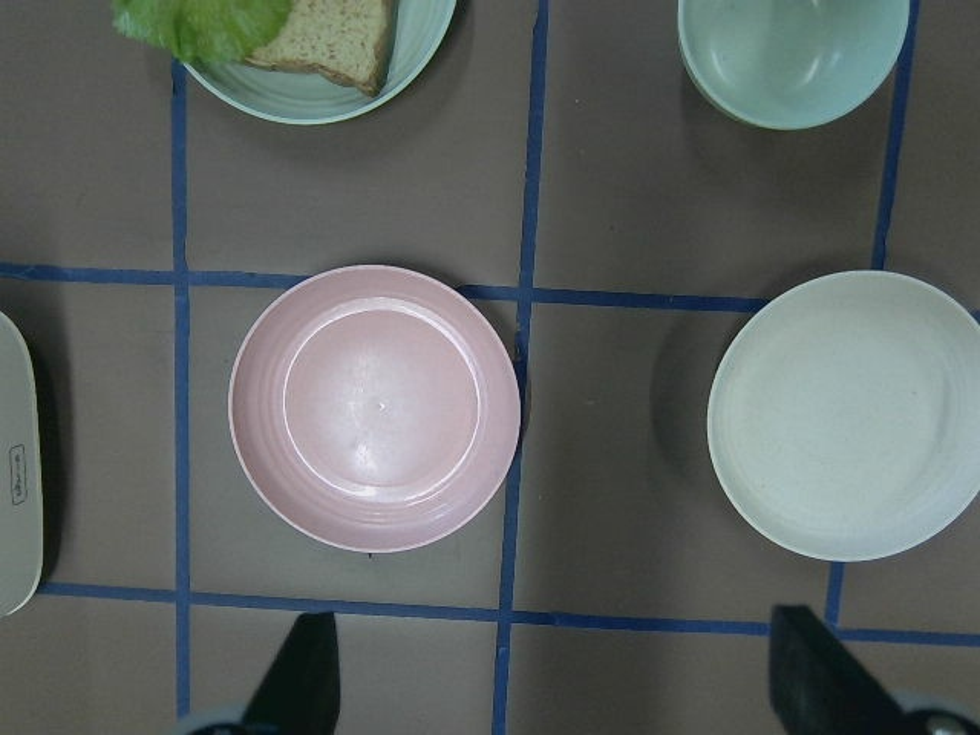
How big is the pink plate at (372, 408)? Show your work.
Physical size ≈ 20.3 cm
Edges: (228, 409), (519, 409)
Size in pixels = 519 - 228 = 291 px
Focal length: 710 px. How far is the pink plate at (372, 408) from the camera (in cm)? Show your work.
Depth = focal length * physical size / size in pixels = 710 * 20.3 / 291 = 49.5 cm
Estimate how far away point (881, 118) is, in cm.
48.0
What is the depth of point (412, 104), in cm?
48.3
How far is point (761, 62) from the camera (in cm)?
47.2
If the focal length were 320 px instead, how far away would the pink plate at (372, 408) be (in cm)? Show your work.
Depth = focal length * physical size / size in pixels = 320 * 20.3 / 291 = 22.3 cm
